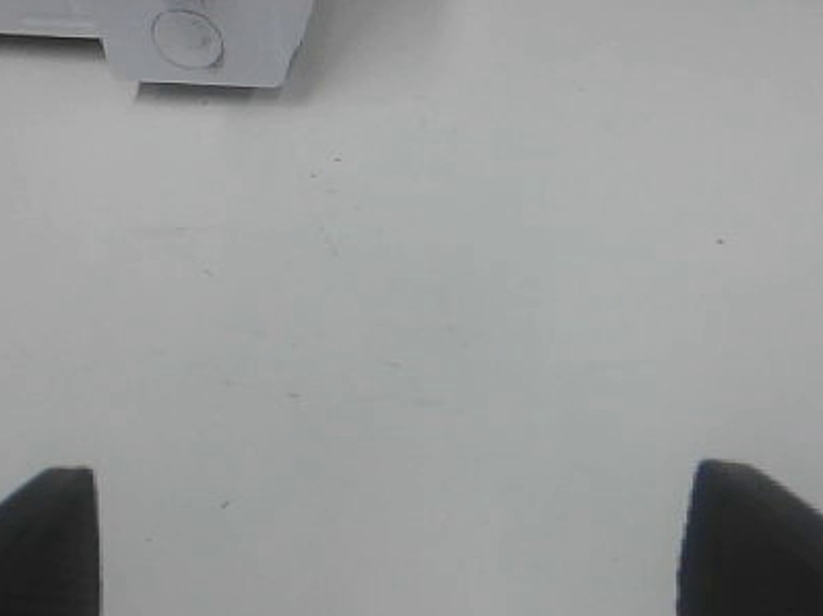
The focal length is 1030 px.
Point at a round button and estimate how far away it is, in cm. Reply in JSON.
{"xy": [187, 40], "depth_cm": 52.0}
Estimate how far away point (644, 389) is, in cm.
42.3
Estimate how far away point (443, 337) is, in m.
0.444
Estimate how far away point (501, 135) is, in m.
0.529
